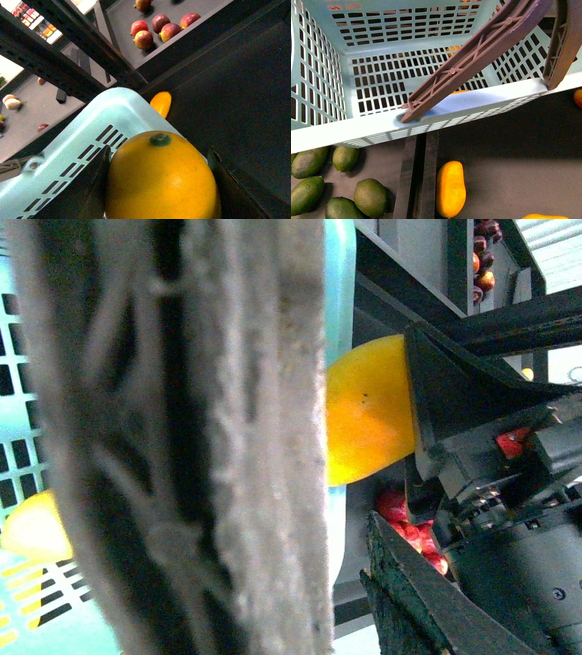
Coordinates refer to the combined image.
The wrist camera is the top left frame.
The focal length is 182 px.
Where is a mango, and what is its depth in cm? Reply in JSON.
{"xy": [159, 183], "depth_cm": 6.9}
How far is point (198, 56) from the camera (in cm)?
55.8
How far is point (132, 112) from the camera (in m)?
0.182
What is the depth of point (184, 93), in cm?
60.5
